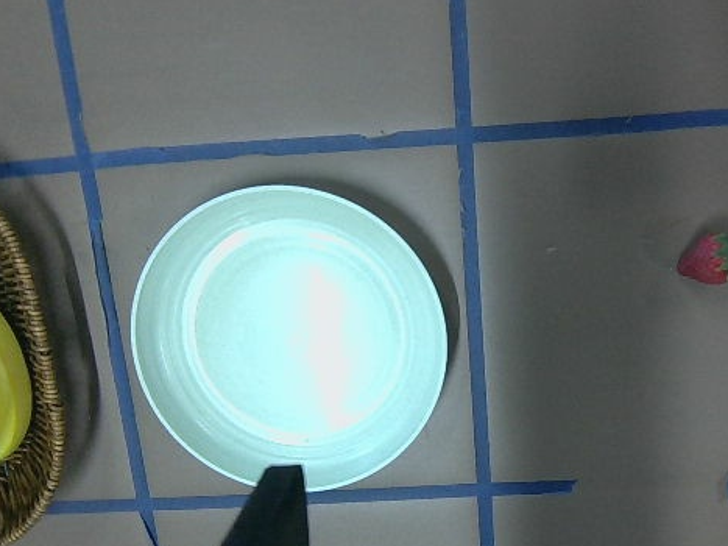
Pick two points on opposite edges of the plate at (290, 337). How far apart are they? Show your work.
Real size ≈ 19.7 cm
Opposite edges: (133, 318), (447, 355)
Size in pixels = √((447 − 133)² + (355 − 318)²) = 316 px
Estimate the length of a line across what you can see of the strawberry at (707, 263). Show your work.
Real size ≈ 2.9 cm
Opposite edges: (707, 234), (707, 283)
Size in pixels = 283 − 234 = 49 px
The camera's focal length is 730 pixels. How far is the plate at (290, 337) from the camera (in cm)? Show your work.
Distance = focal length × real size ÷ size in pixels = 730 × 19.7 ÷ 316 = 45.5 cm
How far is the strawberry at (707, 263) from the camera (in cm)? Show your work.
Distance = focal length × real size ÷ size in pixels = 730 × 2.9 ÷ 49 = 43.2 cm
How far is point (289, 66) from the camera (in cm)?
43.4
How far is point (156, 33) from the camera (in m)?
0.43
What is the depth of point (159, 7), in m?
0.43
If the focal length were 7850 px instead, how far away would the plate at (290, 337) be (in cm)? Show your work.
Distance = focal length × real size ÷ size in pixels = 7850 × 19.7 ÷ 316 = 489.4 cm
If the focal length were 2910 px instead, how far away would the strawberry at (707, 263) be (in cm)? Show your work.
Distance = focal length × real size ÷ size in pixels = 2910 × 2.9 ÷ 49 = 172.2 cm
